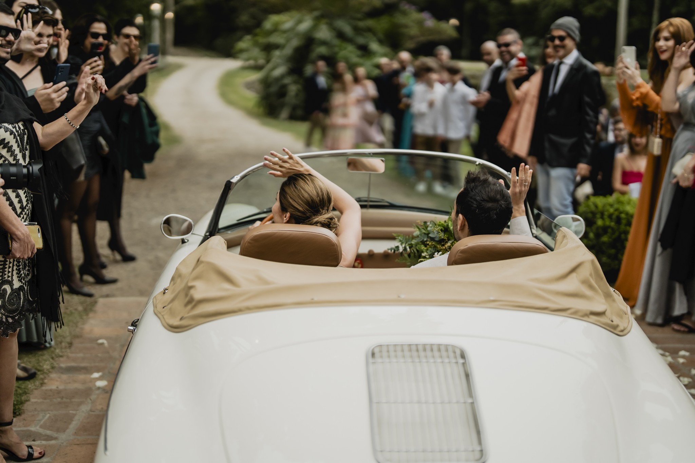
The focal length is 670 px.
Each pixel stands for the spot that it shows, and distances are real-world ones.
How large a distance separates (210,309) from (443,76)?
33.0 feet

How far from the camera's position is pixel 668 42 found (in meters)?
4.98

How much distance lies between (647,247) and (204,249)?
387 cm

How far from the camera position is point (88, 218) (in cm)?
585

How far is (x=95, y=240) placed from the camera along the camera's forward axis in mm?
6027

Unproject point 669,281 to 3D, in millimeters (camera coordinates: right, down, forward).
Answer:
(2453, 377, 5105)

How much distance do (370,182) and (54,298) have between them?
1931 millimetres

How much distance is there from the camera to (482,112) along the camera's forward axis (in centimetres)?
839

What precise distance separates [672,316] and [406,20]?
1998cm

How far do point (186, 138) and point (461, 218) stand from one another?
14834 mm

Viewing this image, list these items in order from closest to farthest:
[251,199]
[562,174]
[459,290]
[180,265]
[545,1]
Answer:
[459,290] < [180,265] < [251,199] < [562,174] < [545,1]

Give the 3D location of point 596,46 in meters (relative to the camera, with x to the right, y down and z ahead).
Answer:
(9.41, -6.98, 25.34)

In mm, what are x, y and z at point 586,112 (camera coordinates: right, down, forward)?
(2176, -1082, 6094)

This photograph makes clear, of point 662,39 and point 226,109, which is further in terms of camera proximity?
point 226,109

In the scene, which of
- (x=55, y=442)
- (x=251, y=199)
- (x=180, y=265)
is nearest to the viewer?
(x=180, y=265)

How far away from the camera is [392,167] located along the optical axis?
4.30 meters

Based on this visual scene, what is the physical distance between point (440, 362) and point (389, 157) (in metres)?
2.22

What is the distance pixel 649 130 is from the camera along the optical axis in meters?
5.65

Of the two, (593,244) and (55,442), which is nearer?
(55,442)

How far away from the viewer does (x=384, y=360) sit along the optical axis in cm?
210

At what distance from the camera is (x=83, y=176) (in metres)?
5.54

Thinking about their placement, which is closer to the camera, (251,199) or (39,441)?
(39,441)

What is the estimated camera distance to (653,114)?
544cm
